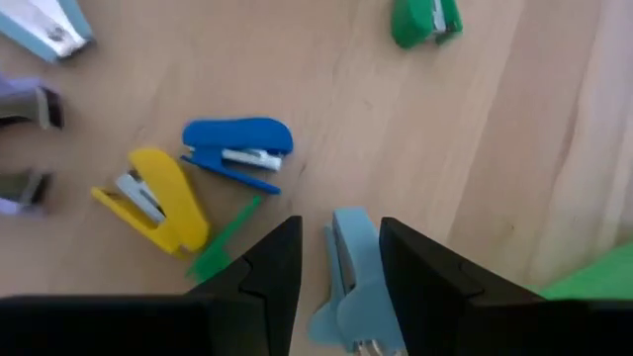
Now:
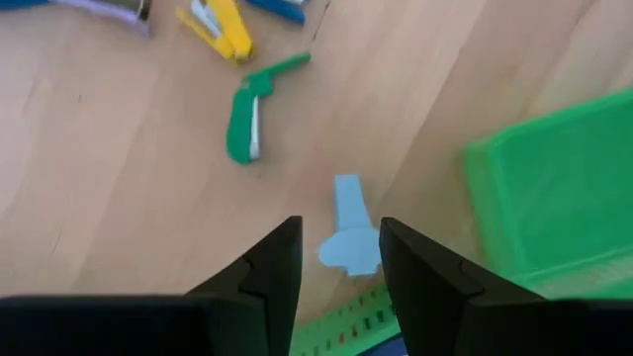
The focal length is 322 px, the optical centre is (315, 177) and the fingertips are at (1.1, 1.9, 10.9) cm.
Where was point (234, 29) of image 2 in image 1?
[183, 214]
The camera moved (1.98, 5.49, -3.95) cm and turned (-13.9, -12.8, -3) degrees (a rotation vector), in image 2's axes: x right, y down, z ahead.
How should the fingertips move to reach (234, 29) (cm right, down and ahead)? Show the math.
Match in image 1: (183, 214)
Lens distortion: small
Without the rotation = (183, 214) rotated by (13.9, 12.8, 3) degrees = (261, 131)
Disparity in y = 131 − 29 = 102 px
Pixels from centre = 131 − 177 = -46 px
Depth = (focal length × move down − pixels from centre × move ahead) ÷ disparity = (322 × 5.49 − (-46) × (-3.95)) ÷ 102 = (1767.78 − 181.7) ÷ 102 = 1586.08 ÷ 102 = 15.5 cm
Right of the camera = (x − centre x) × depth ÷ focal length = (234 − 315) × 15.5 ÷ 322 = -3.9 cm
Down from the camera = (y − centre y) × depth ÷ focal length = (29 − 177) × 15.5 ÷ 322 = -7.1 cm
Offset = (right, down, depth) − fingertips = (-3.9, -7.1, 15.5) − (1.1, 1.9, 10.9) = (-5.0, -9.0, 4.6) cm
Is that point where the fingertips would close? no
